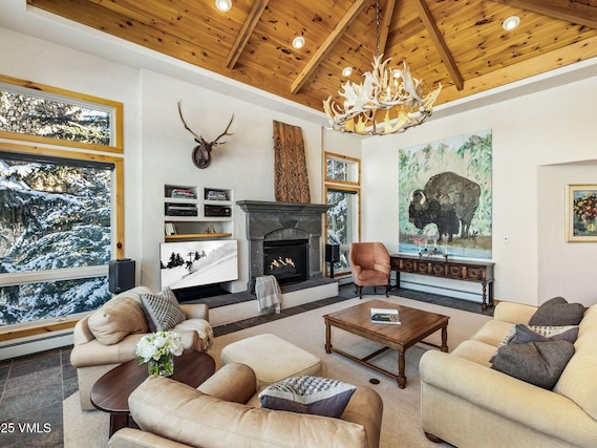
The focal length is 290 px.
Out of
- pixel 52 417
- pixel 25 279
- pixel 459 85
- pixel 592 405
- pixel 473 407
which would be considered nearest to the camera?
pixel 592 405

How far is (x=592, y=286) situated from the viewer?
4.50 meters

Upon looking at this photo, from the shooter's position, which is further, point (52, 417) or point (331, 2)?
point (331, 2)

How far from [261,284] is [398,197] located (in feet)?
12.3

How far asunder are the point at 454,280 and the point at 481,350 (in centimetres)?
375

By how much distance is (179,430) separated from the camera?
1041 millimetres

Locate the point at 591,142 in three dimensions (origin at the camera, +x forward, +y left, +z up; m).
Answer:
(4.10, -4.39, 1.23)

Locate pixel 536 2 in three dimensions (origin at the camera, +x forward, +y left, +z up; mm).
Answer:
(3539, -3060, 2843)

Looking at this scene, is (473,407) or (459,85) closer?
(473,407)

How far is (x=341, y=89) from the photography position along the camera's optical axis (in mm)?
5908

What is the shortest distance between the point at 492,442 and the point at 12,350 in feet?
15.4

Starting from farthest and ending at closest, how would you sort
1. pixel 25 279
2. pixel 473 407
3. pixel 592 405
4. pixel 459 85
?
pixel 459 85 > pixel 25 279 > pixel 473 407 > pixel 592 405

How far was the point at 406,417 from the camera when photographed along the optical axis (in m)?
2.25

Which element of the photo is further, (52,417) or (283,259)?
(283,259)

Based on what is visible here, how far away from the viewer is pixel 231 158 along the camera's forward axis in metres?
5.09

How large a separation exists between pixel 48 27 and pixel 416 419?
214 inches

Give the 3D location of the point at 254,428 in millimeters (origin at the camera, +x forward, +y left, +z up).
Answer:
(971, 146, -686)

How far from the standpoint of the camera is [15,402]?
8.44ft

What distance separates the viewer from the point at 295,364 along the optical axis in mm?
2240

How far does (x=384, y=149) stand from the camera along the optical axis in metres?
6.76

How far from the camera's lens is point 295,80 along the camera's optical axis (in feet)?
17.6

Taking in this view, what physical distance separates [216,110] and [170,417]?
186 inches

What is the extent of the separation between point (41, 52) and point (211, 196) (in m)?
2.62
